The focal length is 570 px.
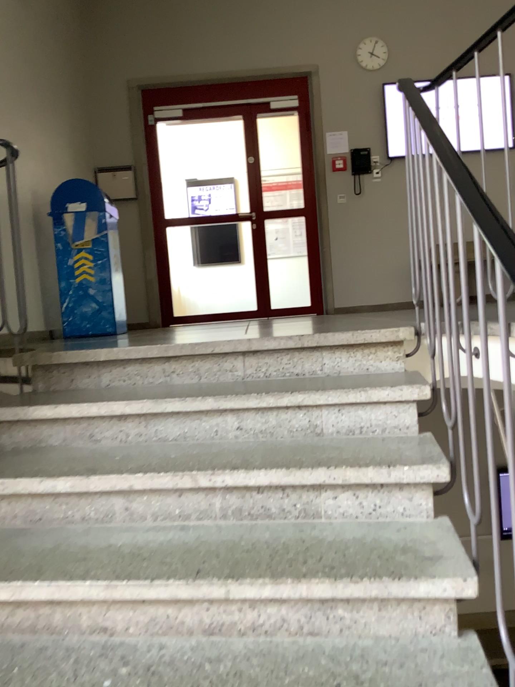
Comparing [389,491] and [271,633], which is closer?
[271,633]

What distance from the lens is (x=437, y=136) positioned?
1480 millimetres

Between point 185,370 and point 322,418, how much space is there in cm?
64

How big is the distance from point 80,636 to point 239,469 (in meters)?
0.59

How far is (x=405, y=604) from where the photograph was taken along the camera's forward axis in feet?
4.33

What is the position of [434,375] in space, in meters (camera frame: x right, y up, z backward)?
(0.52, -0.12, -1.67)

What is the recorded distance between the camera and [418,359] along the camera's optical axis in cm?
208

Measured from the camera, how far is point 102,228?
3934 millimetres

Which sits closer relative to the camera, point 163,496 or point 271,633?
point 271,633

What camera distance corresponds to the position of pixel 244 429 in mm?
1882

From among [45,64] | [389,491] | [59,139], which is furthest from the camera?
[59,139]

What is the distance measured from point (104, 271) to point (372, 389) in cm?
260

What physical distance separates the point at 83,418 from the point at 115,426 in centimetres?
13

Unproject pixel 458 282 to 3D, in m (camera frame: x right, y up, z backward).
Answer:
(0.46, 0.12, -1.28)

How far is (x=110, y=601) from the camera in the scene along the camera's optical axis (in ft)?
4.68

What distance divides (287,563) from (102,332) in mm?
2845

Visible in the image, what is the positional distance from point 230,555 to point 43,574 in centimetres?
48

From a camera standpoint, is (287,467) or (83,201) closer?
(287,467)

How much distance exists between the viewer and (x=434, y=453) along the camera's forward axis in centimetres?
163

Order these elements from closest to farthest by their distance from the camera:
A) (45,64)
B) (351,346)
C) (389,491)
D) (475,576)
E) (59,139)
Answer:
(475,576) < (389,491) < (351,346) < (45,64) < (59,139)

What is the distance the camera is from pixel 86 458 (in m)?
1.86

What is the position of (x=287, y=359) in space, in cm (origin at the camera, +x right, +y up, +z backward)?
(12, -9, -221)

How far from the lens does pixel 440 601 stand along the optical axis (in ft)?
4.30
